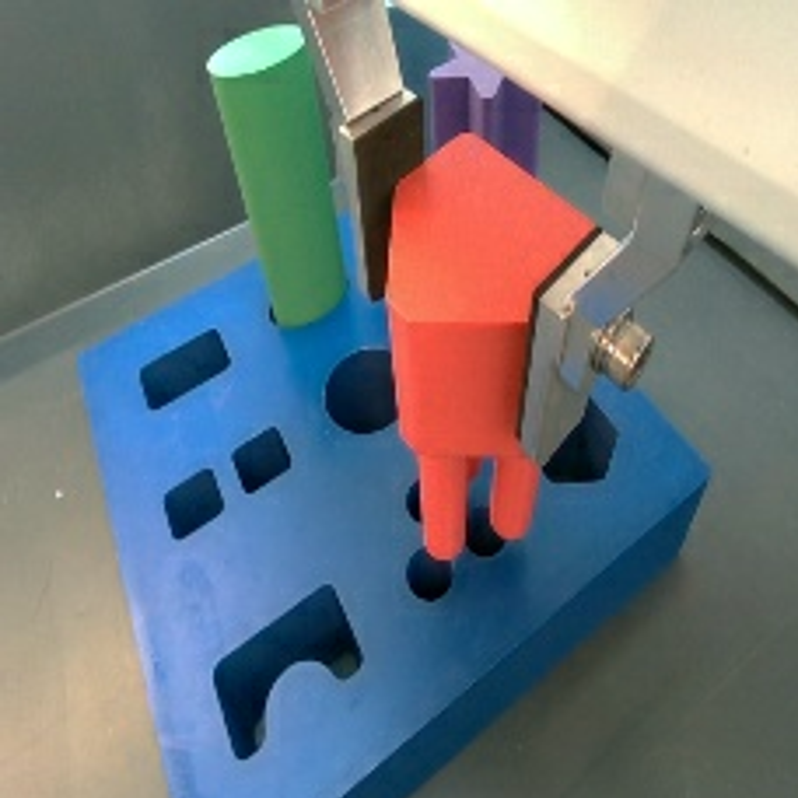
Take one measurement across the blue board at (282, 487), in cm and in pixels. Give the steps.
Physical size ≈ 24.1 cm
Opposite edges: (136, 323), (487, 718)
Size in the image = √((487 - 136)² + (718 - 323)²) = 528 px
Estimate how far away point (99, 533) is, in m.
0.29
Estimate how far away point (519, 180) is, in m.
0.14
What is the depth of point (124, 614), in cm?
27.2
